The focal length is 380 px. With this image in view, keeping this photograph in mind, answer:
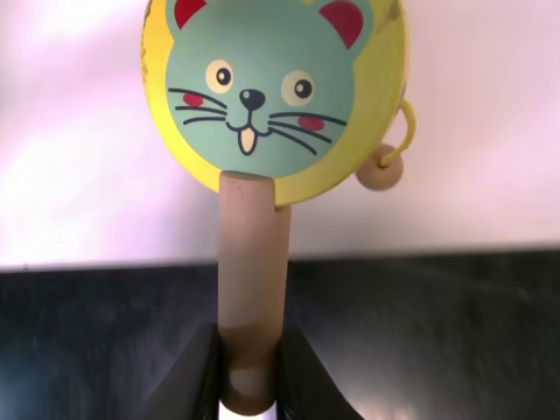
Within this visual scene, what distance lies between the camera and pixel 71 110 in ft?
0.440

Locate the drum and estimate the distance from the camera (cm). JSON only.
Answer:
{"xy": [272, 86], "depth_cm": 6.6}

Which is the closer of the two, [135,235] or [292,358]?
[292,358]

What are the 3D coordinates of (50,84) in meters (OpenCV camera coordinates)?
(-0.085, -0.047, 0.136)

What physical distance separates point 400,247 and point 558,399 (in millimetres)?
112

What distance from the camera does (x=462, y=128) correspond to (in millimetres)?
130

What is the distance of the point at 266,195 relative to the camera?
0.240ft

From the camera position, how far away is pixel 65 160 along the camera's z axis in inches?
5.19

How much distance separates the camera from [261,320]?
81 millimetres

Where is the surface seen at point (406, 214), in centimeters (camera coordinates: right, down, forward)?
(4.1, 0.1, 12.7)

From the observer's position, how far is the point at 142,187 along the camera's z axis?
0.427 feet

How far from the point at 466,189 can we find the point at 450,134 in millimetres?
19

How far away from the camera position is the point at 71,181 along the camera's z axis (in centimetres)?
13.1

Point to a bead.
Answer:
(384,175)

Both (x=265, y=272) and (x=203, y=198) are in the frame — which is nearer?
(x=265, y=272)

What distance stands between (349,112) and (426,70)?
0.084m

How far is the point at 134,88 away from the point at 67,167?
38 mm

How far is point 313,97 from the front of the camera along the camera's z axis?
0.065 metres
